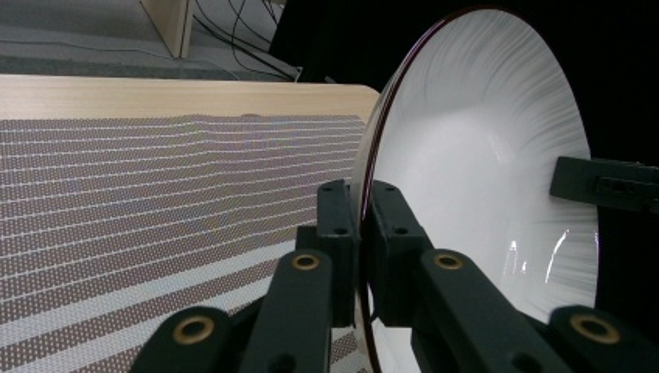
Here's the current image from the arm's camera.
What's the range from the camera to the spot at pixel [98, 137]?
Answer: 25.7 cm.
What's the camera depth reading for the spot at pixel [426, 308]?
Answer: 6.9 cm.
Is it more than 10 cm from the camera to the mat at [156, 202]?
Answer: Yep.
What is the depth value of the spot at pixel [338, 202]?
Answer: 9.4 cm.
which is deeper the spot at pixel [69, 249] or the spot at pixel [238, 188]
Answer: The spot at pixel [238, 188].
